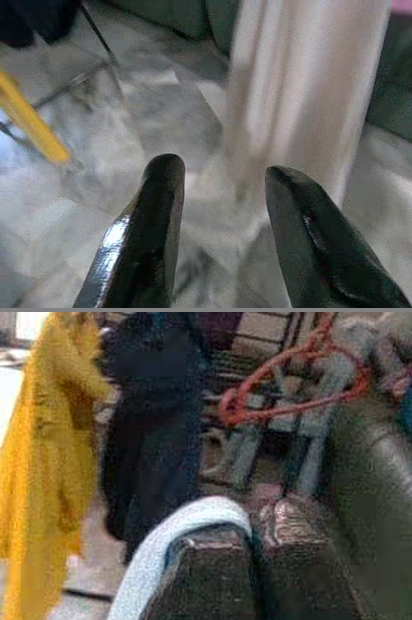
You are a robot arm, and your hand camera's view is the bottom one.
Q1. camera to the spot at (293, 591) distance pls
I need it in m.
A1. 0.070 m

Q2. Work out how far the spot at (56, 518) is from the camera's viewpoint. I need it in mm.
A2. 829 mm

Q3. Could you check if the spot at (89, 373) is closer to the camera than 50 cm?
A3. no

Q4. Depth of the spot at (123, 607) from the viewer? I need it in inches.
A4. 3.6 in

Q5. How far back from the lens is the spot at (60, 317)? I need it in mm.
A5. 765 mm

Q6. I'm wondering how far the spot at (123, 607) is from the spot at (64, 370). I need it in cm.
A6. 70.9 cm

